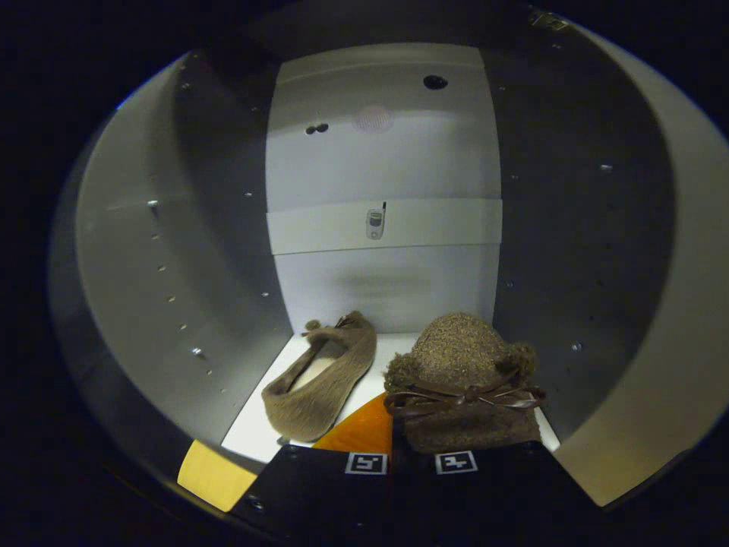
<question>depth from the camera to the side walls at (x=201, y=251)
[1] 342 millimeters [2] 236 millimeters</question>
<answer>[2] 236 millimeters</answer>
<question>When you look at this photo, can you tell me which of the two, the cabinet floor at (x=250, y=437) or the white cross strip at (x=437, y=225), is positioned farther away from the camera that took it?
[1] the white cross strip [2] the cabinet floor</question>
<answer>[1] the white cross strip</answer>
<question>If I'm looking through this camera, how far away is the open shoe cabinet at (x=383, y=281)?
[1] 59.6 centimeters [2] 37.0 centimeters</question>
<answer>[2] 37.0 centimeters</answer>
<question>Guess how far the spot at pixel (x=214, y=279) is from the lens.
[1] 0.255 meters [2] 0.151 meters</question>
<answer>[1] 0.255 meters</answer>
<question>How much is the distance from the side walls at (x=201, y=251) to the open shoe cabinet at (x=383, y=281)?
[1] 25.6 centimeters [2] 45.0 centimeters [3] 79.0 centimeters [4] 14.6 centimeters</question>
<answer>[1] 25.6 centimeters</answer>
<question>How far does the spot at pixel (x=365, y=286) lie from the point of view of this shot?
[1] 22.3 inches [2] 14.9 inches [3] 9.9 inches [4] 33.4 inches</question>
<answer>[2] 14.9 inches</answer>
